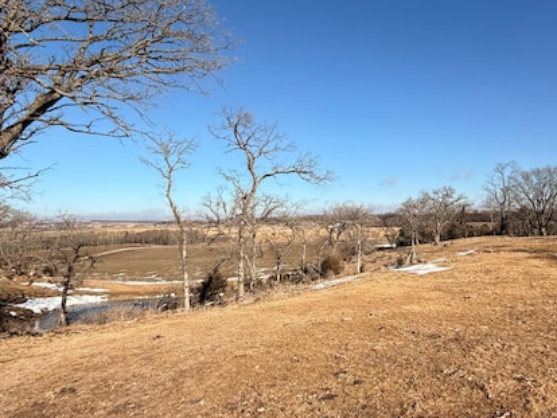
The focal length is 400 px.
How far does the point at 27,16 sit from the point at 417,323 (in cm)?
720

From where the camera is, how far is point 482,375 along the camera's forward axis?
4167mm

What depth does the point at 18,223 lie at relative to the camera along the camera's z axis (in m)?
8.66

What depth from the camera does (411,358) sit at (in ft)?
16.4

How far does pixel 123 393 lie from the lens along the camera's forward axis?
4822 mm

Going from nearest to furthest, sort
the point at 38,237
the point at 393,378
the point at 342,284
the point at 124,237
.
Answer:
the point at 393,378 < the point at 38,237 < the point at 342,284 < the point at 124,237

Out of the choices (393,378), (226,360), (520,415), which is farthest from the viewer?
(226,360)

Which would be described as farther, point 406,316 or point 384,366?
point 406,316

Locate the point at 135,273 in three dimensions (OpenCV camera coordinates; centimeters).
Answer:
(-1922, 894, 5736)

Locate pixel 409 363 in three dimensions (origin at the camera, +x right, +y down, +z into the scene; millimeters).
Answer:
(1645, 1929, 4801)

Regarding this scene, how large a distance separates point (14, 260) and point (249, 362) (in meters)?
3.53

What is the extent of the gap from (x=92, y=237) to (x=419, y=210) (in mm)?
35403

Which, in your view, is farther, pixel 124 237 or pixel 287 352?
pixel 124 237

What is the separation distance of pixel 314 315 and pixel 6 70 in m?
6.20

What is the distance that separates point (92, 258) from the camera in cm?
2649

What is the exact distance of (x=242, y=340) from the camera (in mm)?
6632

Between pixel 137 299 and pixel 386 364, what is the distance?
36052mm

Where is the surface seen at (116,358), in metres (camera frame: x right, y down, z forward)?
(-2.42, 2.28, 6.39)

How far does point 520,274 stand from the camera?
10709 mm

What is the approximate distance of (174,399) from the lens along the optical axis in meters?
4.47

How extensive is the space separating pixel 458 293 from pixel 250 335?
16.7 ft

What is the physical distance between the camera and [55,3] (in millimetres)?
5721
